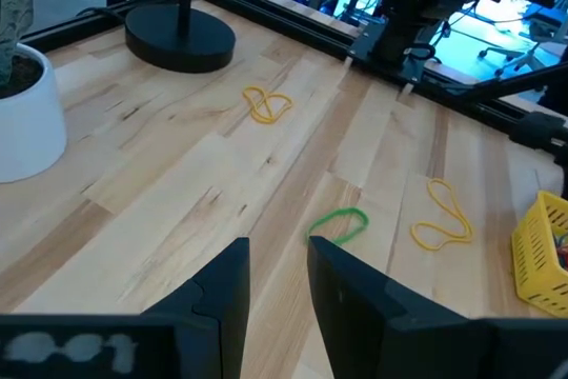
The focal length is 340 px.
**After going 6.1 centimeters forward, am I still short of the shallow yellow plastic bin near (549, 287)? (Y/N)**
Y

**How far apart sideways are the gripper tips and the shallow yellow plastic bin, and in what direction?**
24.3 centimeters right, more or less.

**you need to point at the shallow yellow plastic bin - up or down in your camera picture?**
It has to go down to point at the shallow yellow plastic bin.

